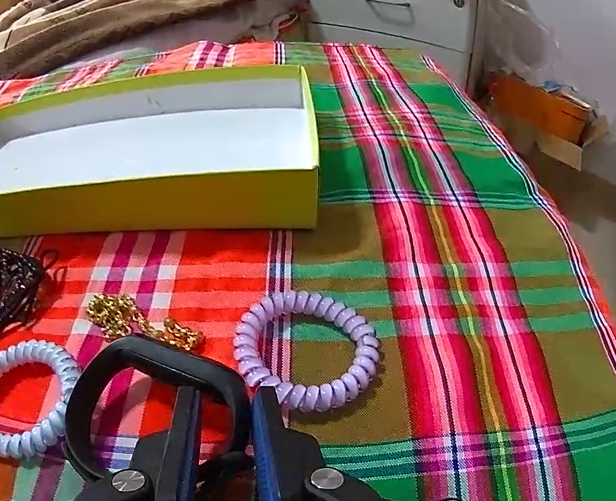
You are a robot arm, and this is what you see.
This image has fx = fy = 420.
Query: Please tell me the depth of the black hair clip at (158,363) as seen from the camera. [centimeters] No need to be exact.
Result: The camera is 12 centimeters from the black hair clip at (158,363).
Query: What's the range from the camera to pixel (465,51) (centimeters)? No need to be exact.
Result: About 77 centimeters.
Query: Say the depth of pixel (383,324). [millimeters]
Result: About 163 millimeters from the camera.
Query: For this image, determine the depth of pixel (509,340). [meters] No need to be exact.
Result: 0.16 meters, roughly.
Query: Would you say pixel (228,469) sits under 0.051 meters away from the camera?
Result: No.
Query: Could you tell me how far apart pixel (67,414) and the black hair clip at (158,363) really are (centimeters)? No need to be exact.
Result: Best guess: 4 centimeters.
